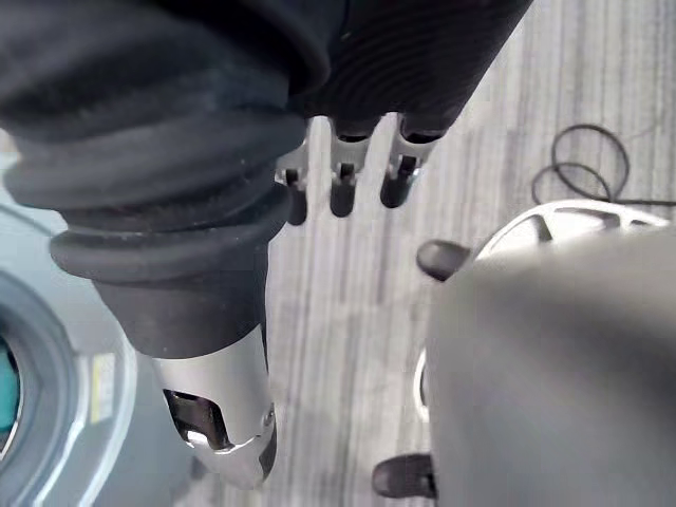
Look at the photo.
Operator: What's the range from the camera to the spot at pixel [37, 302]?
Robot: 0.390 m
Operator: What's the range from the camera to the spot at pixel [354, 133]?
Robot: 0.127 m
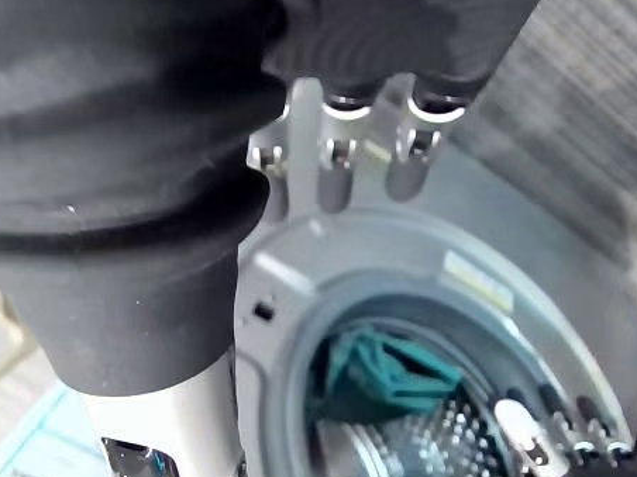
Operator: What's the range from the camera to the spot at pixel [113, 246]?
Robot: 0.063 m
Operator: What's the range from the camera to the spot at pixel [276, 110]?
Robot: 0.068 m
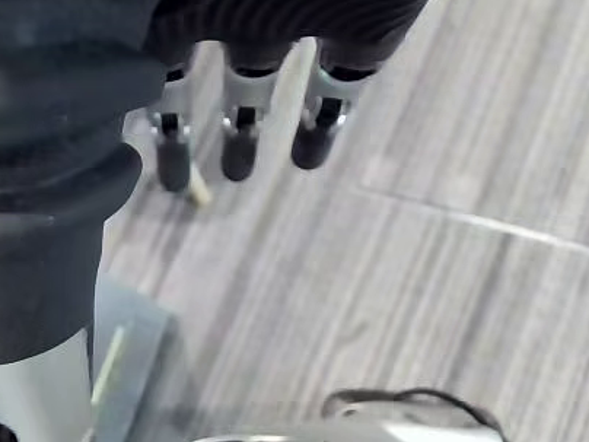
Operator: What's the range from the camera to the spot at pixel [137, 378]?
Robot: 0.620 m
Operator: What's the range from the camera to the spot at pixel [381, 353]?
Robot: 0.617 m
